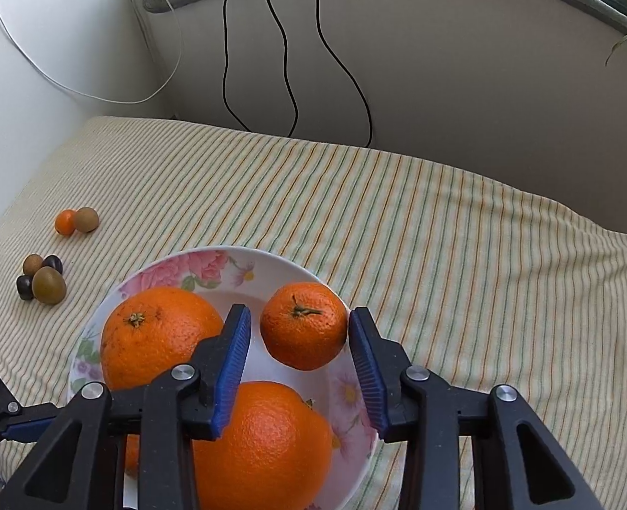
How far apart, point to point, are point [327, 388] and point [272, 245]? In inches, please. Just the number. 4.3
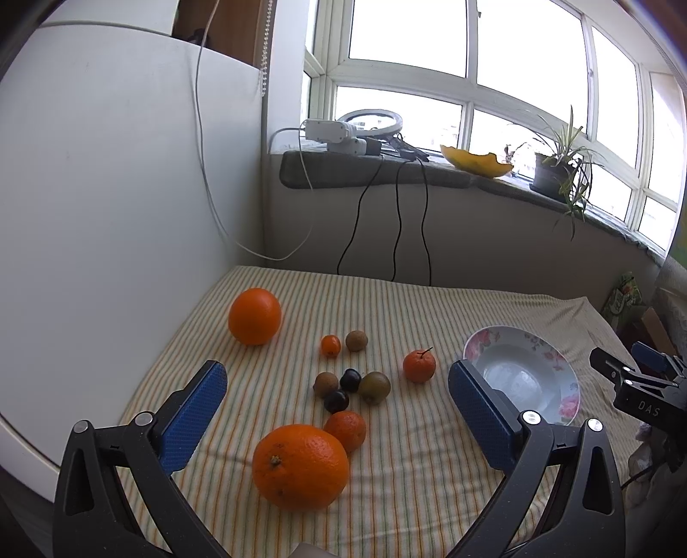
How far apart, point to point, are point [282, 450] and point [248, 140]? In inches, please. Just the number. 20.4
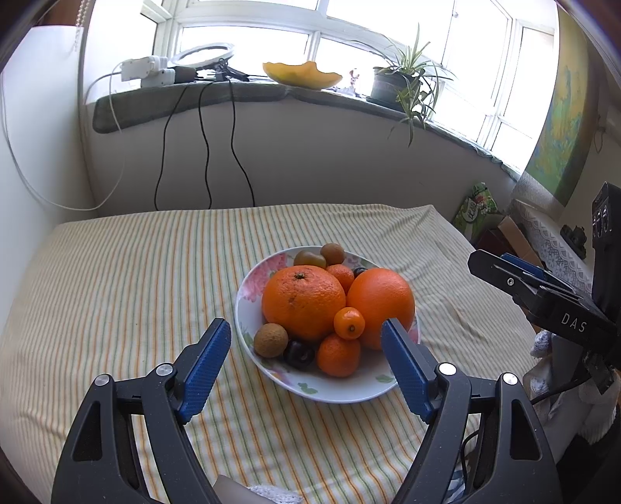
How far apart, point to point, are point [345, 261] and point [378, 334]? In inches, please. Just the number. 4.5
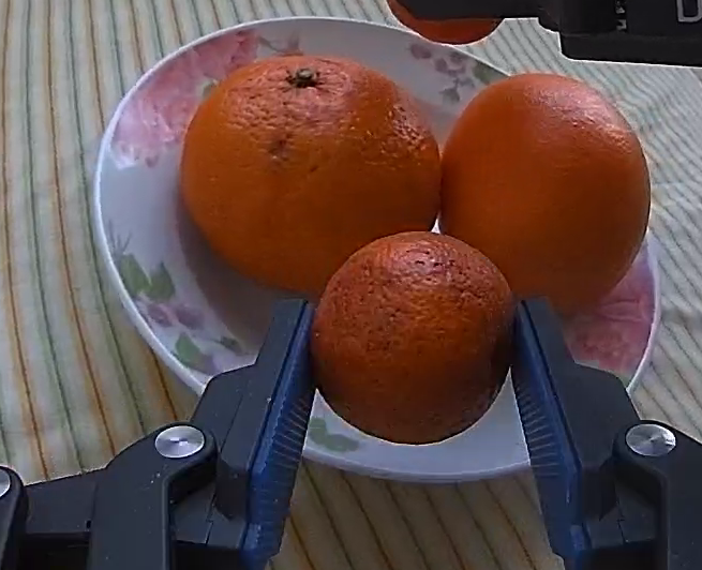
How far apart, point to point, are point [70, 452] and point [646, 134]? In inches, please. Just the number. 11.5
